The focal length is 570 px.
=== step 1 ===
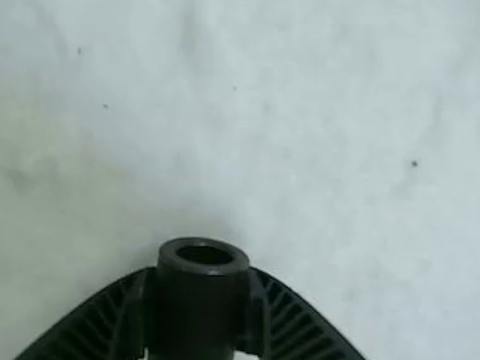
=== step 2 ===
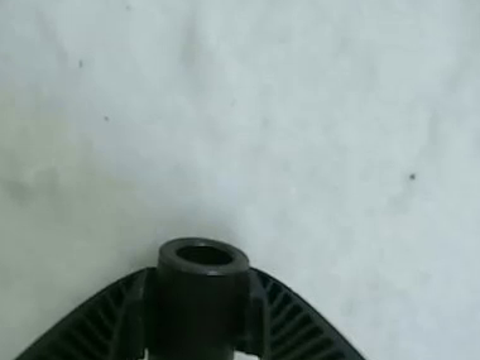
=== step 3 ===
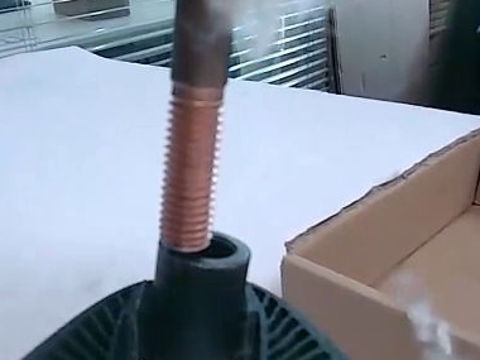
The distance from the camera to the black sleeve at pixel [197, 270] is 10 centimeters.
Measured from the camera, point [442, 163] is 26 centimeters away.
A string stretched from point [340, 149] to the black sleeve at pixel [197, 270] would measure 28 centimeters.
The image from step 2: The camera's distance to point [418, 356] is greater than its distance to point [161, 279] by 2 centimeters.
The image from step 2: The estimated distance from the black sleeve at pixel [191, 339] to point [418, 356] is 6 centimeters.
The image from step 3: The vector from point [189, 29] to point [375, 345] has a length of 11 centimeters.
